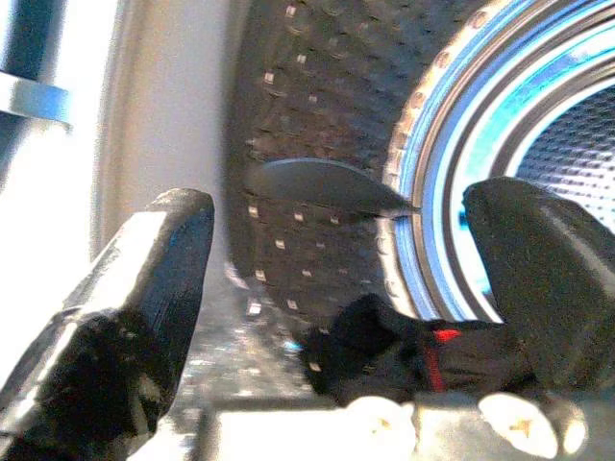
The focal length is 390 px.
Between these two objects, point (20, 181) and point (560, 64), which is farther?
point (560, 64)

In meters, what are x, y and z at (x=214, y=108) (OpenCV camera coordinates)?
(-0.057, -0.072, 0.238)

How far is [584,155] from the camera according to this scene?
535 mm

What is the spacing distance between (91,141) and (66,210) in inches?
1.43

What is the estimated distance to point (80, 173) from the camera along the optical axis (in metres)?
0.188

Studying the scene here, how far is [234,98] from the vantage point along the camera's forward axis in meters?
0.253

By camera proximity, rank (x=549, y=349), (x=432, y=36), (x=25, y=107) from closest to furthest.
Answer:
(x=549, y=349) → (x=25, y=107) → (x=432, y=36)

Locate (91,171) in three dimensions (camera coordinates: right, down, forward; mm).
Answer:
(-104, -26, 188)

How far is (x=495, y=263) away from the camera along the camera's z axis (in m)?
0.087

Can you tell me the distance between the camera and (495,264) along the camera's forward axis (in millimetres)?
87

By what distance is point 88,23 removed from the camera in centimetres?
18.0

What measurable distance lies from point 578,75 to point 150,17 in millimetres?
544

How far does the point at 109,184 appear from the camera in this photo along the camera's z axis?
192mm

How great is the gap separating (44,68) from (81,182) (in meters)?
0.056

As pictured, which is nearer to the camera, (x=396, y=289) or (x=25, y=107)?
(x=25, y=107)

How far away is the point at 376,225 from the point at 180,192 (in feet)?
1.507

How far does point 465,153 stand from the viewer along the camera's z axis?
1.784 ft

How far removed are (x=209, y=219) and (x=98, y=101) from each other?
0.136 metres

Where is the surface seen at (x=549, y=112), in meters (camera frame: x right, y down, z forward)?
(0.327, -0.153, 0.525)

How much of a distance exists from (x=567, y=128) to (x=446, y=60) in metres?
0.198

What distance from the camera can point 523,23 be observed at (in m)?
0.460

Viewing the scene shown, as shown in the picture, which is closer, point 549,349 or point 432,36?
point 549,349

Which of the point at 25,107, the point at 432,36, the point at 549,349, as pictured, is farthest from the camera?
the point at 432,36
